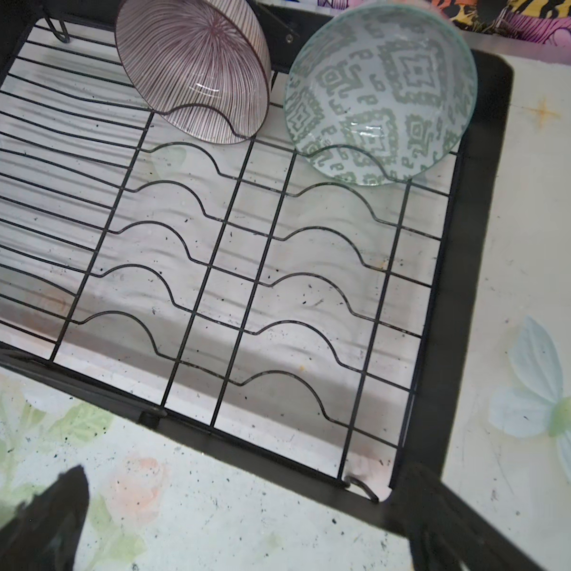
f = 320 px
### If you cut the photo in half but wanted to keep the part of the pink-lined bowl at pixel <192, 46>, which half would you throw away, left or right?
Right

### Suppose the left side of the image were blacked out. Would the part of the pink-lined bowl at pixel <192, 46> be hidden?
Yes

